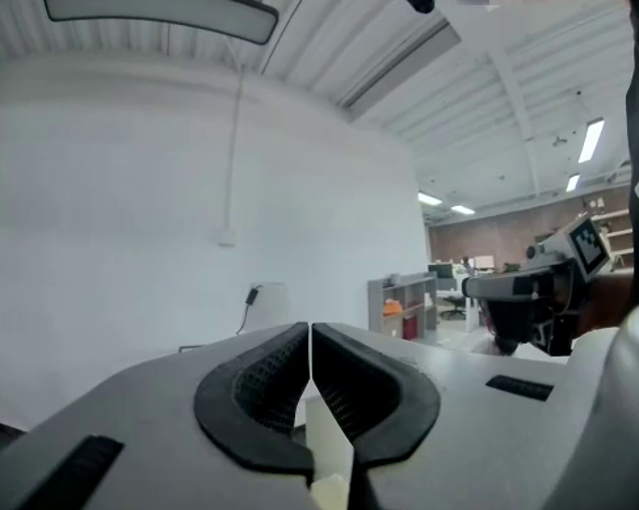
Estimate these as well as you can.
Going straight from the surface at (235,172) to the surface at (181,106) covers 550 millimetres.
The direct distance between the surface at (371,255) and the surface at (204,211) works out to 1229 millimetres.
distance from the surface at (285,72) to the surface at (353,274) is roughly 1622 millimetres
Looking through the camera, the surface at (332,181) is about 1381 millimetres away.
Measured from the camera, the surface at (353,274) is 1448 millimetres away.
